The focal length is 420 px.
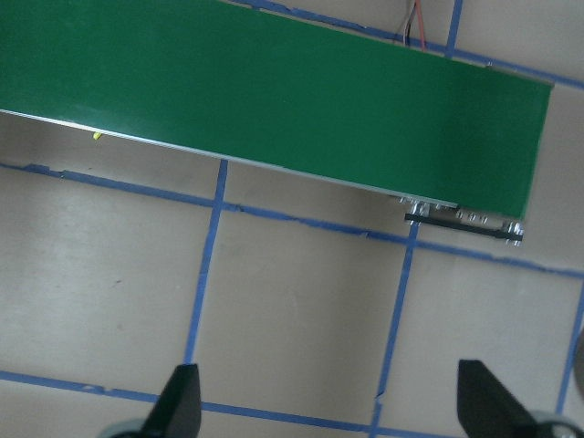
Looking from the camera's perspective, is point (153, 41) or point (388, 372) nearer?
point (153, 41)

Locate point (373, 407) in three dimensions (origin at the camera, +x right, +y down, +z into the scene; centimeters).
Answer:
(9.7, 23.6, 52.6)

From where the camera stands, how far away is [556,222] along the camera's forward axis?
1.758 feet

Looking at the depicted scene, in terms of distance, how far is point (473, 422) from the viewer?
133 mm

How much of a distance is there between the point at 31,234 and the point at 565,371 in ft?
2.235

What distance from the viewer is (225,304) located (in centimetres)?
50.2

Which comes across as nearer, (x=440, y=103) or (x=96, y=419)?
(x=440, y=103)

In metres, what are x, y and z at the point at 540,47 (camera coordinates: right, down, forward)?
(0.305, -0.213, 0.524)

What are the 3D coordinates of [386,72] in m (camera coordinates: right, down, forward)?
(0.093, -0.150, 0.435)

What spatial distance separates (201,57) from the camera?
416mm

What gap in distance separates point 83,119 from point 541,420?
0.653 m

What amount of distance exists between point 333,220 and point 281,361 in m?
0.183

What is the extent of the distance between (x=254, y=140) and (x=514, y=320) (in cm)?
39.9

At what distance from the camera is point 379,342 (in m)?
0.522

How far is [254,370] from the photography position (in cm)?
50.9

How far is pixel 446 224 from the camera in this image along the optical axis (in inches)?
18.58

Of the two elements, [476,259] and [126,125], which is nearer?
[126,125]

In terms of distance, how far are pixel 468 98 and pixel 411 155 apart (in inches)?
3.38

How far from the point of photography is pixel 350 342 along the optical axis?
519 millimetres

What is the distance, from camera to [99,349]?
491 millimetres

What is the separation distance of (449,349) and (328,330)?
0.513ft
